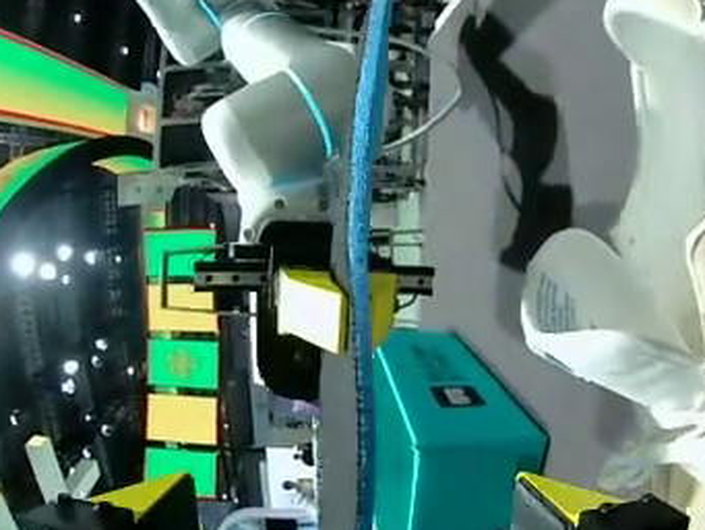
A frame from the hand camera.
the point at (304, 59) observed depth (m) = 0.39
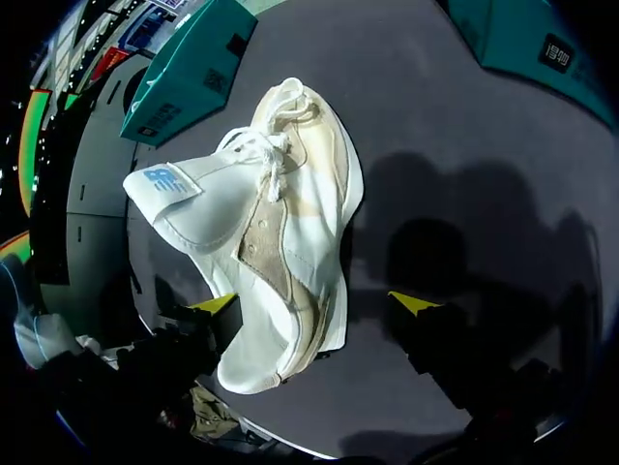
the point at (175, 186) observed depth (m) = 0.08
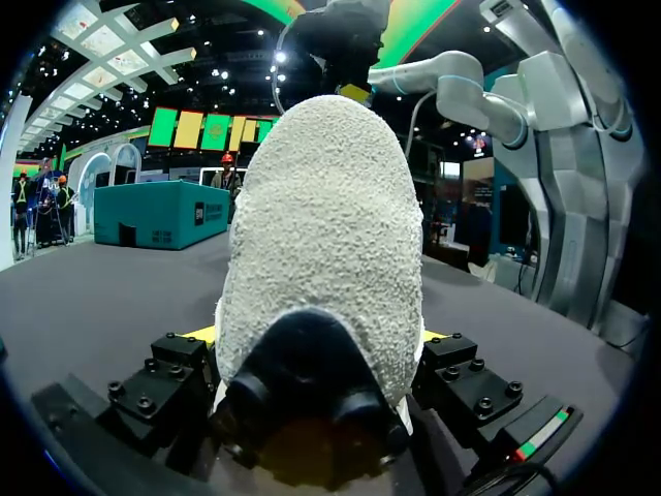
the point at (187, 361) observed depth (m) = 0.06
